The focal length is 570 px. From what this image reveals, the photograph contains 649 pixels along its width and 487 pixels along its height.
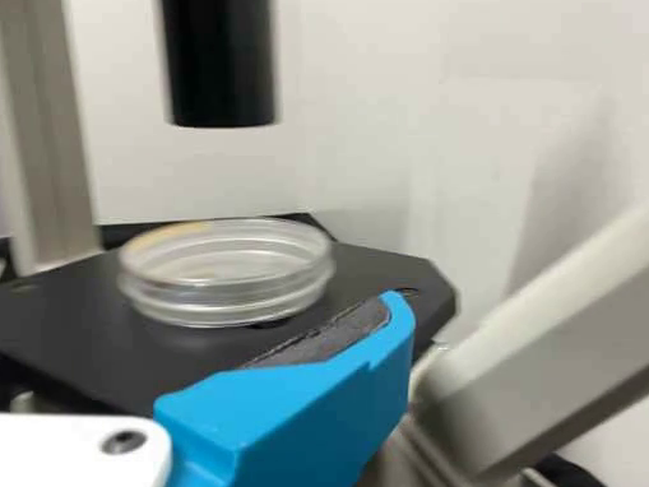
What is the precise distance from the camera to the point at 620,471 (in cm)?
33.9

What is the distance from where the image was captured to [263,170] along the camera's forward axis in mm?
1029

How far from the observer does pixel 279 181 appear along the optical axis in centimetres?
104.1

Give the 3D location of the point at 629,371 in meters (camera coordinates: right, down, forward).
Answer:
(0.076, 0.032, 0.144)

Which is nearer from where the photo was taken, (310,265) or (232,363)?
(232,363)

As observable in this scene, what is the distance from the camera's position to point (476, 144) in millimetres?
461

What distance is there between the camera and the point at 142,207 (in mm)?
969

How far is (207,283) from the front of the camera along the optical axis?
214 mm

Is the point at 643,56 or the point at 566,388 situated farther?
the point at 643,56

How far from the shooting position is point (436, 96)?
0.521 m

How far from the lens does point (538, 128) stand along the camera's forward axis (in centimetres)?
38.1

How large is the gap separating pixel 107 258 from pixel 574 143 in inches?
10.92

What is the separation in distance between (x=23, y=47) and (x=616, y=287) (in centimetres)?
28.5

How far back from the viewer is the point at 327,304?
9.24 inches

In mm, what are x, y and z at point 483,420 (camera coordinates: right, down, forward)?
(47, 52, 169)

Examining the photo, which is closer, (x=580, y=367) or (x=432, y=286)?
(x=580, y=367)

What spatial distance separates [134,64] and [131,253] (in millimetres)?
734

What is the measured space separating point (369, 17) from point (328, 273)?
51.1 centimetres

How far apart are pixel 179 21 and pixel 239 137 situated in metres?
0.811

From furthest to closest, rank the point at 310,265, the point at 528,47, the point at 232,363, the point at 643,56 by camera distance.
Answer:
the point at 528,47 > the point at 643,56 > the point at 310,265 > the point at 232,363

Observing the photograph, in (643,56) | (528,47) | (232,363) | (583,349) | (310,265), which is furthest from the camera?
(528,47)

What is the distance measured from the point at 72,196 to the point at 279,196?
727 mm

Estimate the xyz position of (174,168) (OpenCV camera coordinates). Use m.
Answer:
(-0.253, -0.126, 0.974)
